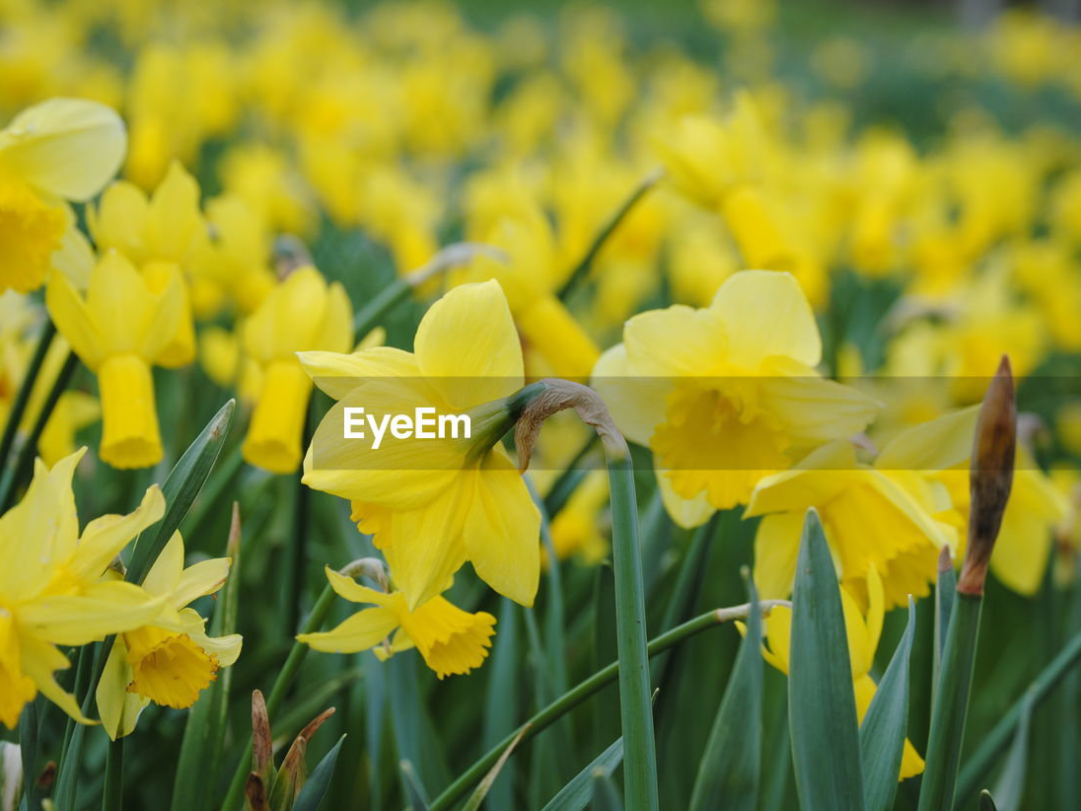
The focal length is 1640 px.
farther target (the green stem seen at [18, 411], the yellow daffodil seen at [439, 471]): The green stem.
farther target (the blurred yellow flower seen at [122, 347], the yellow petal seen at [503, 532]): The blurred yellow flower.
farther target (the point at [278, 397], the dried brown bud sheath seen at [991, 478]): The point at [278, 397].
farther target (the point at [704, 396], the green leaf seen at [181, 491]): The point at [704, 396].
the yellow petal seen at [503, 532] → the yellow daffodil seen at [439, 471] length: 0.8 in.
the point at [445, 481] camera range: 14.6 in.
